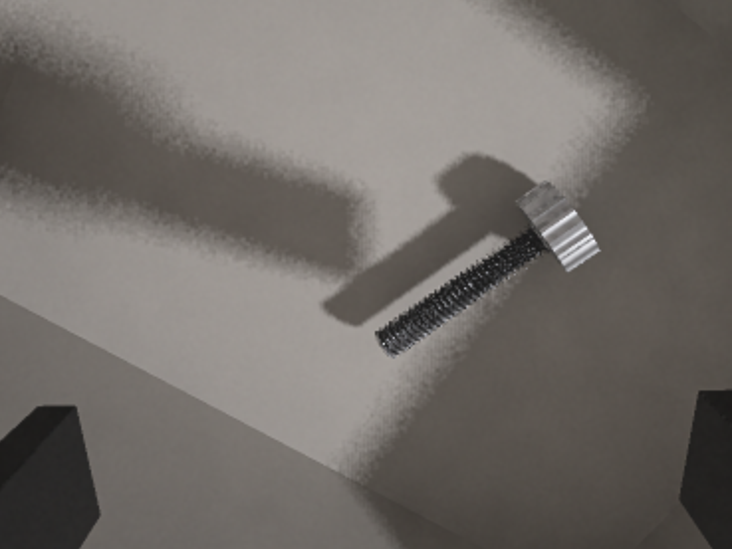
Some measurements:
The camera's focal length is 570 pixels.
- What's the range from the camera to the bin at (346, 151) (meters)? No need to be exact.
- 0.13 meters.
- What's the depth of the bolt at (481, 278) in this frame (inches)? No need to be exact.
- 5 inches.
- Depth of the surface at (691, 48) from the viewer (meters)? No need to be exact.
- 0.11 meters.
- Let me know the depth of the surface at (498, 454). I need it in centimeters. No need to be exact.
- 15 centimeters.
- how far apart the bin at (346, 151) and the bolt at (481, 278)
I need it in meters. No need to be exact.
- 0.04 meters.
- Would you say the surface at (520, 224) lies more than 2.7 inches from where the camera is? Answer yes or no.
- Yes.
